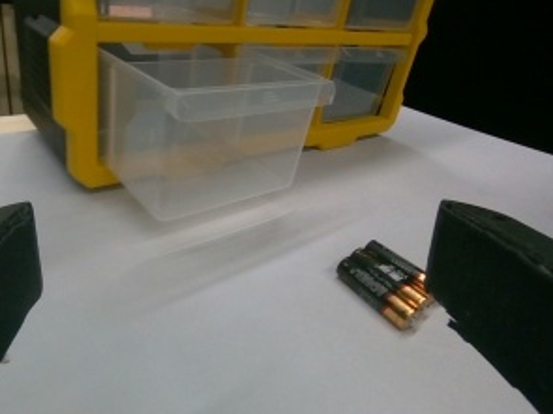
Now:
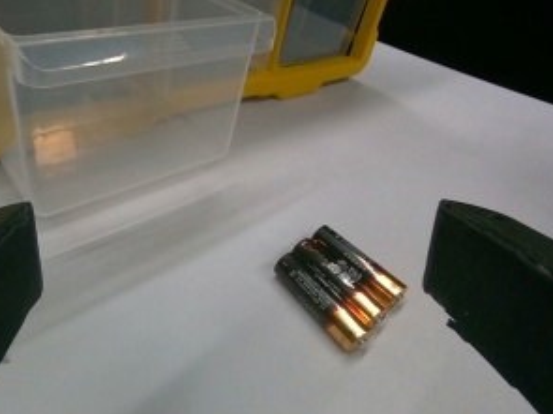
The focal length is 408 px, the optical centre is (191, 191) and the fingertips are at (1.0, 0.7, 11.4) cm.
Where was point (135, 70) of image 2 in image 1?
[243, 114]
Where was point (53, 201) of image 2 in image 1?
[169, 210]
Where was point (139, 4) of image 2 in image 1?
[219, 72]
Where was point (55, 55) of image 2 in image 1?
[198, 101]
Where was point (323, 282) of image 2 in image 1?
[378, 278]
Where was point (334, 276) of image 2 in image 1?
[385, 274]
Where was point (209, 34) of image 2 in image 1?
[289, 91]
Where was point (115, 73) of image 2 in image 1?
[230, 115]
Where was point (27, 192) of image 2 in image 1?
[153, 202]
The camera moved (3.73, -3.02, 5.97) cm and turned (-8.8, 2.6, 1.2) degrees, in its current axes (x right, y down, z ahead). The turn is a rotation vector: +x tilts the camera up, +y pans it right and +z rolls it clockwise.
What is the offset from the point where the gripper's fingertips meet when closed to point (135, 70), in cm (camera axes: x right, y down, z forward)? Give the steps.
In image 1: (243, 114)
Lens distortion: small
With the camera's turn undone = (243, 114) rotated by (8.8, -2.6, -1.2) degrees = (224, 46)
Disparity in x = 224 - 135 = 89 px
Pixels from centre = 224 - 191 = 33 px
Depth = (focal length * move right - pixels from centre * move ahead) / disparity = (408 * 3.73 - 33 * 5.97) / 89 = (1521.84 - 197.01) / 89 = 1324.83 / 89 = 14.9 cm
Right of the camera = (x - centre x) * depth / focal length = (135 - 191) * 14.9 / 408 = -2.0 cm
Down from the camera = (y - centre y) * depth / focal length = (70 - 191) * 14.9 / 408 = -4.4 cm
Offset = (right, down, depth) - fingertips = (-2.0, -4.4, 14.9) - (1.0, 0.7, 11.4) = (-3.0, -5.1, 3.5) cm
Between the fingers? no
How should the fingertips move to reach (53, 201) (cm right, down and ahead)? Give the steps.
In image 1: (169, 210)
Lens distortion: small
With the camera's turn undone = (169, 210) rotated by (8.8, -2.6, -1.2) degrees = (150, 148)
Disparity in x = 150 - 53 = 97 px
Pixels from centre = 150 - 191 = -41 px
Depth = (focal length * move right - pixels from centre * move ahead) / disparity = (408 * 3.73 - (-41) * 5.97) / 97 = (1521.84 - (-244.77)) / 97 = 1766.61 / 97 = 18.2 cm
Right of the camera = (x - centre x) * depth / focal length = (53 - 191) * 18.2 / 408 = -6.2 cm
Down from the camera = (y - centre y) * depth / focal length = (201 - 191) * 18.2 / 408 = 0.4 cm
Offset = (right, down, depth) - fingertips = (-6.2, 0.4, 18.2) - (1.0, 0.7, 11.4) = (-7.2, -0.3, 6.8) cm
Between the fingers? no
